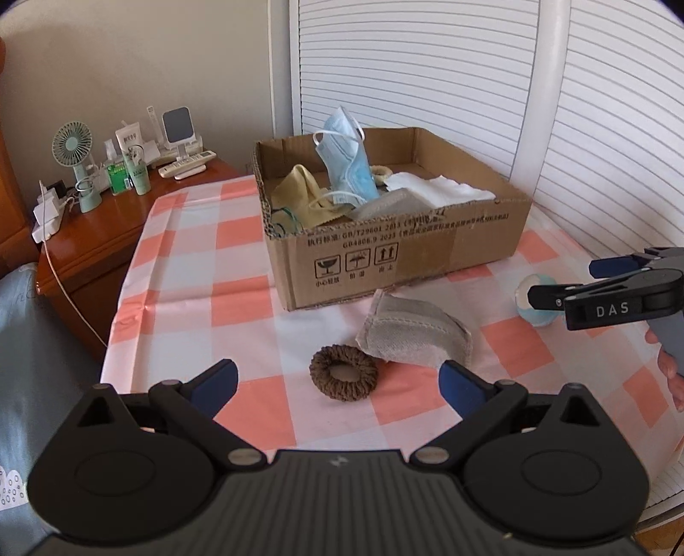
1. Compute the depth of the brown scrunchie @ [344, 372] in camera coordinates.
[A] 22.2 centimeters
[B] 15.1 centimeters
[A]
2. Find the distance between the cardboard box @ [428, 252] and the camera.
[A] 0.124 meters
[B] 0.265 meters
[B]
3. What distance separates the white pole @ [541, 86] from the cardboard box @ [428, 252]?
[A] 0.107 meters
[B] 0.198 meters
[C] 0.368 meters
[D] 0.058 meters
[C]
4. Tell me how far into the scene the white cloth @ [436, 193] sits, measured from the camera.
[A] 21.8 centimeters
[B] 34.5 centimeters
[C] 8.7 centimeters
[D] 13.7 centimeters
[B]
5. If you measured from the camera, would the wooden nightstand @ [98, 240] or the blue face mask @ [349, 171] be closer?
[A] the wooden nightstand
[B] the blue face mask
[B]
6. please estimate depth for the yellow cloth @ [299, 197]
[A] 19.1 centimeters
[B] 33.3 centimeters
[B]
